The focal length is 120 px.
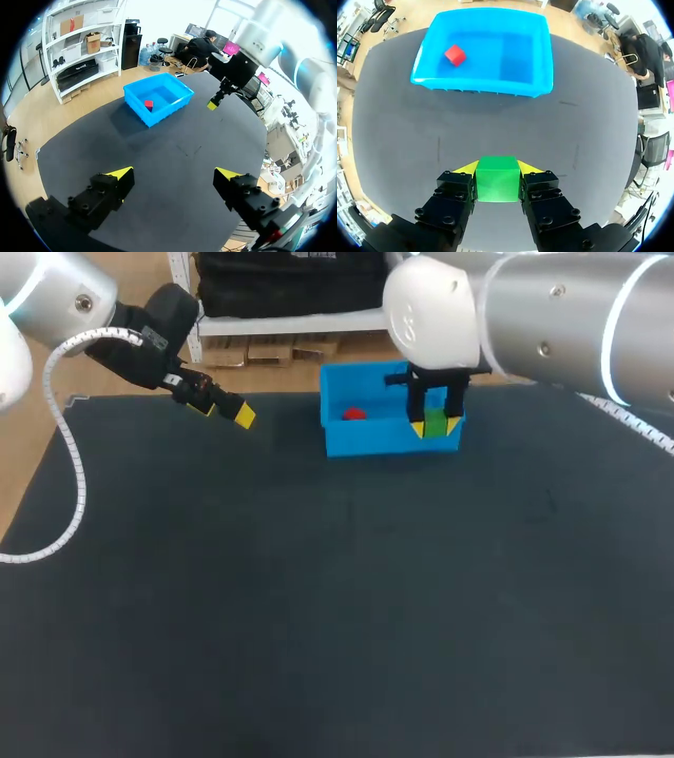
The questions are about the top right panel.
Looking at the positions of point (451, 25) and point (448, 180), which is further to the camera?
point (451, 25)

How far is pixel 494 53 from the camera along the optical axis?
0.221 metres

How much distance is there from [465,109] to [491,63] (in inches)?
4.14

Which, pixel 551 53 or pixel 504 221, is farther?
pixel 504 221

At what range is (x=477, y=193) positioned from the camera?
3.52 inches

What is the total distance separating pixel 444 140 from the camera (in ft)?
0.728

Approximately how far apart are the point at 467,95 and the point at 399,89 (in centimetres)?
19.4

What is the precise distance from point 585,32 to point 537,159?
6.045ft

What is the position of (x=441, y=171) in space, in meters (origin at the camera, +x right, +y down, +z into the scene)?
(-0.135, 0.100, 0.223)

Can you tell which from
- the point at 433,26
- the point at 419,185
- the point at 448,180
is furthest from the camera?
the point at 419,185

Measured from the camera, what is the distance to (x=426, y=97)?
21.6 cm

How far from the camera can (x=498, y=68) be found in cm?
22.3

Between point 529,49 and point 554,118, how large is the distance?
160mm

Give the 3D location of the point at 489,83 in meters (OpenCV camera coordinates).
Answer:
(-0.022, -0.057, 0.157)

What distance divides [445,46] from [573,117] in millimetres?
331

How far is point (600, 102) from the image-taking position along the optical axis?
24.8cm

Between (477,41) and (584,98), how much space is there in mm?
278

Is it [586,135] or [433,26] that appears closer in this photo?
[433,26]

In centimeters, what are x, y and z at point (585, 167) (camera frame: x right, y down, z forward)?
(20.0, 10.6, 24.8)

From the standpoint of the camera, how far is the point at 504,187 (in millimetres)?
91

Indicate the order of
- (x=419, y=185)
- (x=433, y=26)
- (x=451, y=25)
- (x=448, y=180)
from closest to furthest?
(x=448, y=180), (x=433, y=26), (x=451, y=25), (x=419, y=185)

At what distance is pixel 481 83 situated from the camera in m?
0.157

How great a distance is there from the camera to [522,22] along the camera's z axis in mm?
179
